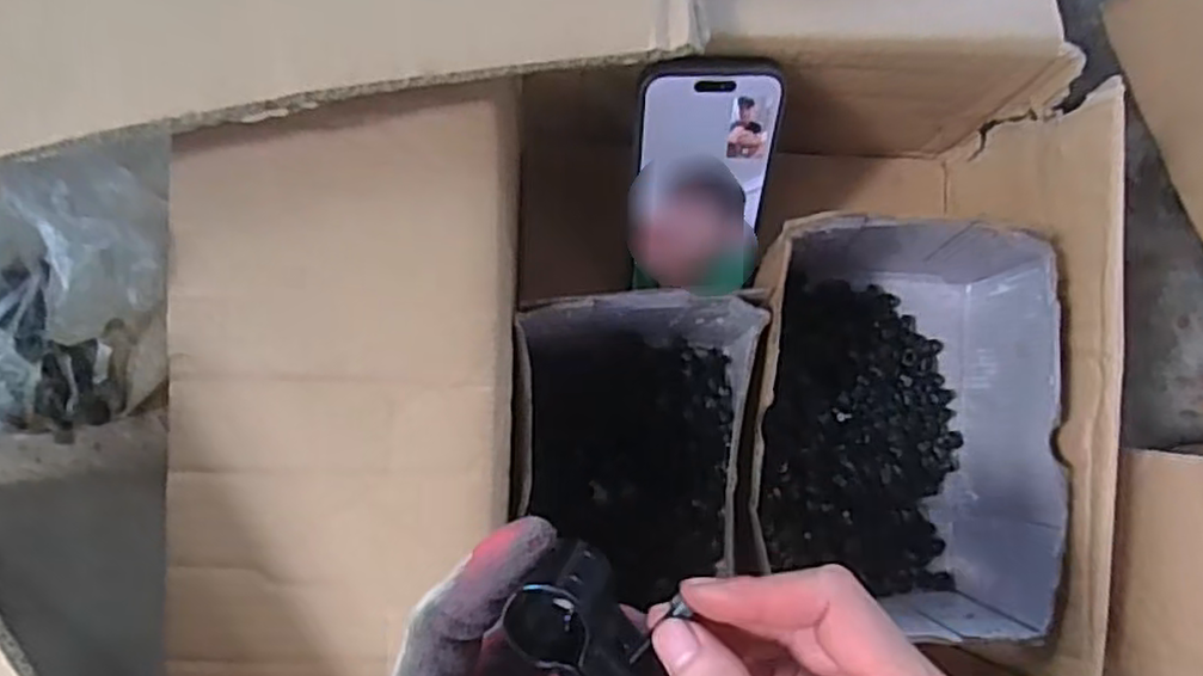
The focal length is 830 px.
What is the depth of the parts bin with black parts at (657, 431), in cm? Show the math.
Edge pixels: (640, 291), (640, 608)
Actual size across the view ~ 17.0 cm
Size in the image = 608 - 291 = 317 px
Depth = focal length * actual size / size in the image = 830 * 17.0 / 317 = 44.5 cm
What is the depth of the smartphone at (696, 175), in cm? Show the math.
Edge pixels: (716, 57), (690, 291)
Actual size across the view ~ 12.2 cm
Size in the image = sqrt((716 - 690)**2 + (291 - 57)**2) = 235 px
Depth = focal length * actual size / size in the image = 830 * 12.2 / 235 = 43.1 cm
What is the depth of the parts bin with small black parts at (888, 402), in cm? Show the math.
Edge pixels: (913, 217), (915, 642)
Actual size across the view ~ 23.4 cm
Size in the image = sqrt((915 - 913)**2 + (642 - 217)**2) = 425 px
Depth = focal length * actual size / size in the image = 830 * 23.4 / 425 = 45.7 cm
